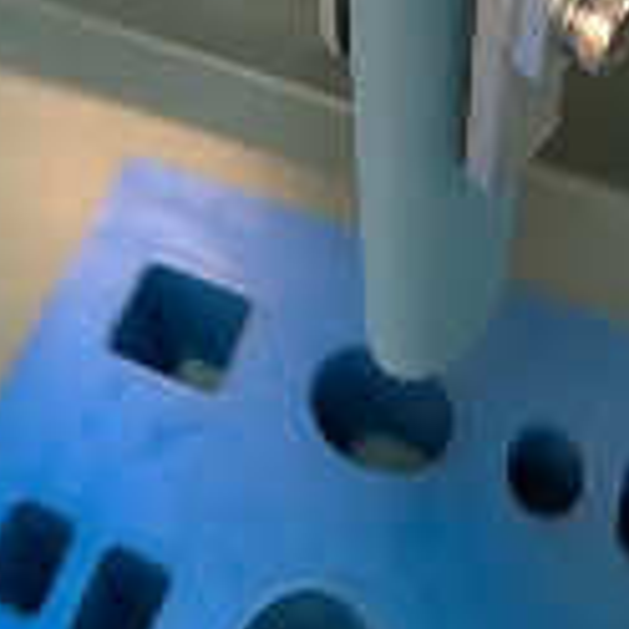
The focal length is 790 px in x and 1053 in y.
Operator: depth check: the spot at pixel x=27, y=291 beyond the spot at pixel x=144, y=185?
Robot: yes
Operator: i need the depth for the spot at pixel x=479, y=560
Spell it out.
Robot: twenty-two centimetres
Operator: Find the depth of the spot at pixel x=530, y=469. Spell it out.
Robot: twenty-five centimetres
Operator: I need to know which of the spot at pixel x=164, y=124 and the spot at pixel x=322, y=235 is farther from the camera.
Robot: the spot at pixel x=164, y=124
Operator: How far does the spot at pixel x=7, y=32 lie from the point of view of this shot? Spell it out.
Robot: forty-one centimetres
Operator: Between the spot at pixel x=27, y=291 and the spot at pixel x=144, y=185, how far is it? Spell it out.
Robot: eight centimetres
